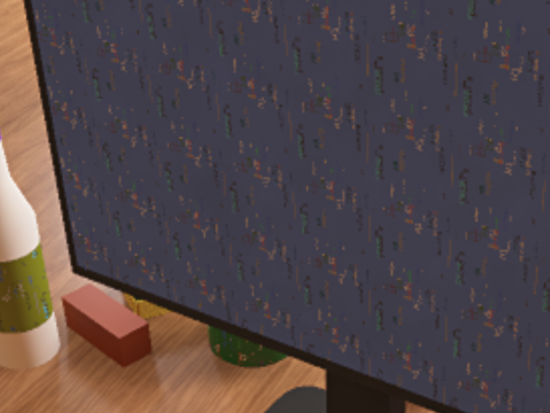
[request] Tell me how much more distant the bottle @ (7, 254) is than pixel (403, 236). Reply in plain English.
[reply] It's 9.8 in deeper.
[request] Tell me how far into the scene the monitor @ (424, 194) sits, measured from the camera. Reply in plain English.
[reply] 28.0 in or so.
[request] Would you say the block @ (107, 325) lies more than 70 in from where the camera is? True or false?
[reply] False.
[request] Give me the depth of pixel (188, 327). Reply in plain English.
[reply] The camera is 42.8 in from pixel (188, 327).
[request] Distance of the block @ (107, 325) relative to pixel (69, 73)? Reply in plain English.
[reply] The distance is about 10.8 in.
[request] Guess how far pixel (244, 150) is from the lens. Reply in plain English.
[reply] I'd say 30.9 in.
